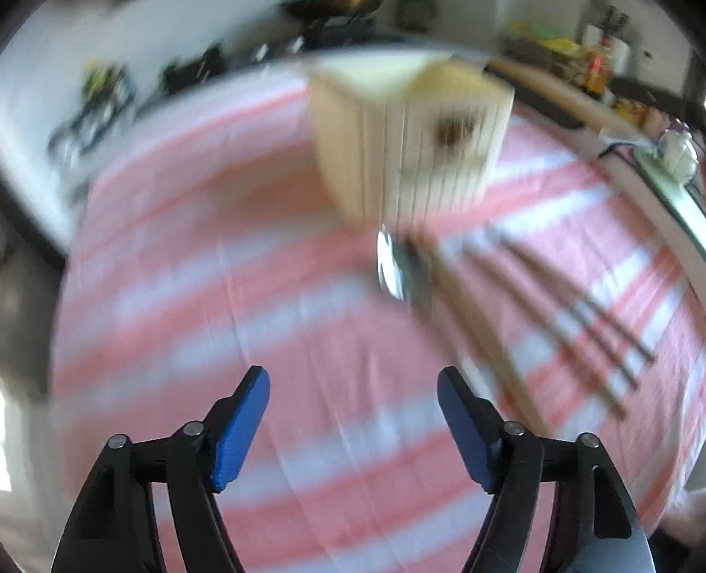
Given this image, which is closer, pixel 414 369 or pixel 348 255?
pixel 414 369

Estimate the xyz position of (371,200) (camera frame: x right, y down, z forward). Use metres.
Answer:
(0.015, -0.069, 0.224)

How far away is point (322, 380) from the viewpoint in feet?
0.621

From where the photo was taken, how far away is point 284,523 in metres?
0.135

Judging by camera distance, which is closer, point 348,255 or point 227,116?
point 348,255

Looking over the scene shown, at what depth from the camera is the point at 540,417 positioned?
0.161m

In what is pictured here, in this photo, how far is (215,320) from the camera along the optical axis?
21.5cm

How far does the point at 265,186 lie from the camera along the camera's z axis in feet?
0.980

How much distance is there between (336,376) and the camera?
19.1 cm

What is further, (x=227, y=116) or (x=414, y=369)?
(x=227, y=116)

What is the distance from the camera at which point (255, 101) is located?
429 millimetres

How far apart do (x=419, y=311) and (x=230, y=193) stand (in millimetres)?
247

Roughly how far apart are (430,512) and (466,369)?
104mm

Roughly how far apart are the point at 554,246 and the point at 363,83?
10.11 inches

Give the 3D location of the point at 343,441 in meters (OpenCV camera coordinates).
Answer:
(-0.006, 0.101, 0.167)

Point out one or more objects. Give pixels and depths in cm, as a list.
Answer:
- cream utensil holder [409, 143]: 18.3 cm
- pink-striped cloth [215, 314]: 21.8 cm
- metal spoon [391, 263]: 21.7 cm

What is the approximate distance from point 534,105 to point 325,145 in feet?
1.489

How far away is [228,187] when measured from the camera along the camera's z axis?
12.00 inches
